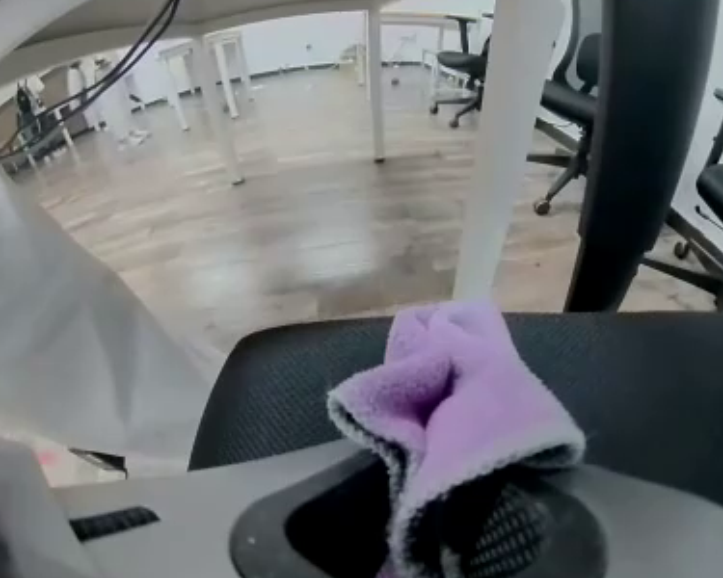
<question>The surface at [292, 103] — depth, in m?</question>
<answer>2.428 m</answer>
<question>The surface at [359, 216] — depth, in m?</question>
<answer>1.072 m</answer>
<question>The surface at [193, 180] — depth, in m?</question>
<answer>1.519 m</answer>
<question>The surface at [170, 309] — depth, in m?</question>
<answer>0.882 m</answer>
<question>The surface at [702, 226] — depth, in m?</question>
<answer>0.676 m</answer>
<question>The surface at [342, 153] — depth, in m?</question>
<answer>1.500 m</answer>
